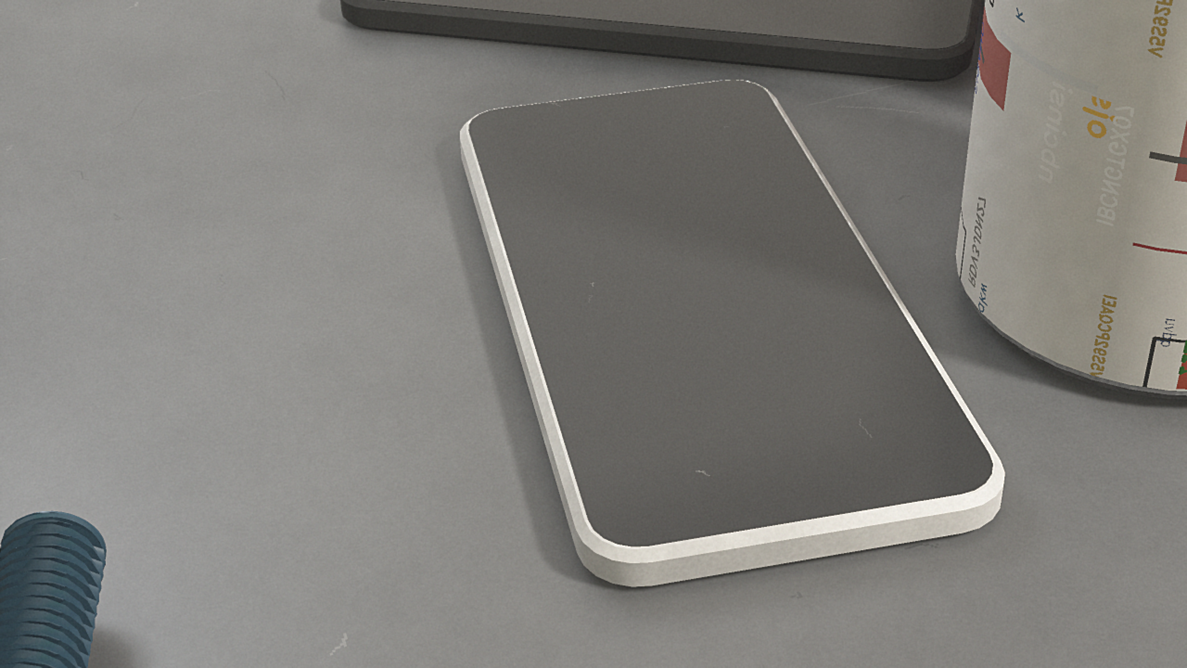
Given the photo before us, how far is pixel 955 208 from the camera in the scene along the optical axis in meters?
0.356

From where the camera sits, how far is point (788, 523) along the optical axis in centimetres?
26.9

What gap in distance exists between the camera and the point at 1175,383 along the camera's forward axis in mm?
297

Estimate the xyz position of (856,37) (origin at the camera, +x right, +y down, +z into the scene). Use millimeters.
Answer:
(61, -69, 401)

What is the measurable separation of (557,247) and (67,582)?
0.121 metres

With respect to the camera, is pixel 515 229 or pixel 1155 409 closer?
pixel 1155 409

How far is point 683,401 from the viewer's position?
0.294 metres

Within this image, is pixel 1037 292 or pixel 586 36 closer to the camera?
pixel 1037 292

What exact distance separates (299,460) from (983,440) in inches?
4.54

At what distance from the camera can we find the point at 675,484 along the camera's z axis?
277 millimetres

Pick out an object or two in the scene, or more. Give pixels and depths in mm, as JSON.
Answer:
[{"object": "phone", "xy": [713, 340], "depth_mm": 308}]

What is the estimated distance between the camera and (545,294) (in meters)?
0.321

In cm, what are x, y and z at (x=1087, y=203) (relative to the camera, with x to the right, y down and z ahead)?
(8.2, -2.2, 28.5)

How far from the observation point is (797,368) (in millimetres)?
300

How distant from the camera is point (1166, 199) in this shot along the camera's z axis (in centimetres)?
27.7

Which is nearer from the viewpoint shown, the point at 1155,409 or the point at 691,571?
the point at 691,571

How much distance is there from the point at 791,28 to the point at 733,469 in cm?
15.9

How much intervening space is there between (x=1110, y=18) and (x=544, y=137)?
0.136 metres
